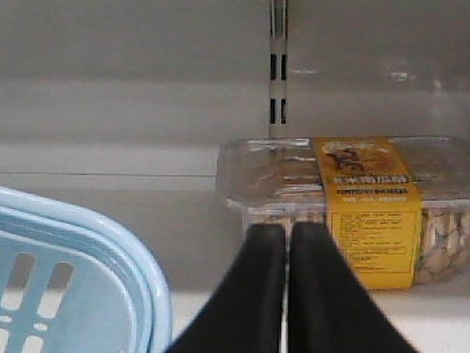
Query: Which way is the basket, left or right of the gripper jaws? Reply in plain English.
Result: I'm going with left.
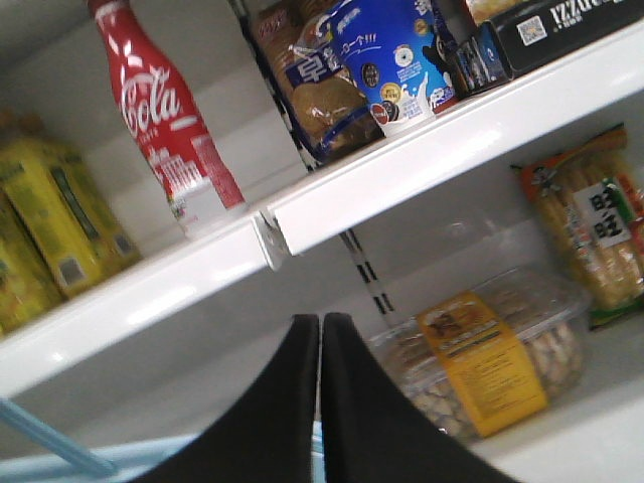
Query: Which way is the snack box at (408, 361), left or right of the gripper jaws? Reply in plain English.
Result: I'm going with right.
